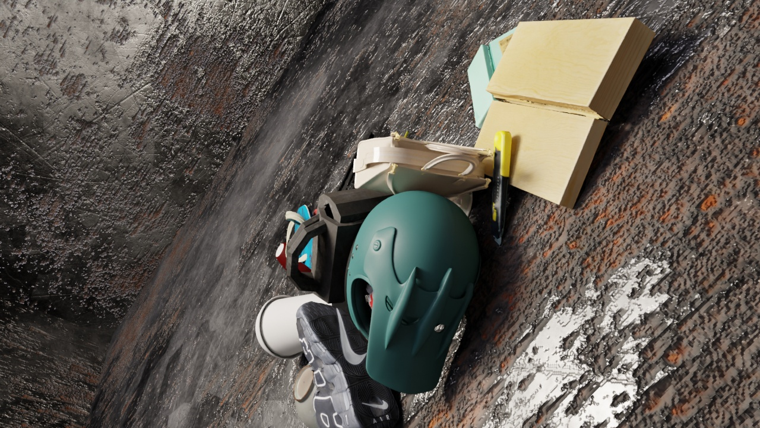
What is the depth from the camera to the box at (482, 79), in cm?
99.8
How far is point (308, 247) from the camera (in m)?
1.081
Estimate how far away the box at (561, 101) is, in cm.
80.3
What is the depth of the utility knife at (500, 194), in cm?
81.6
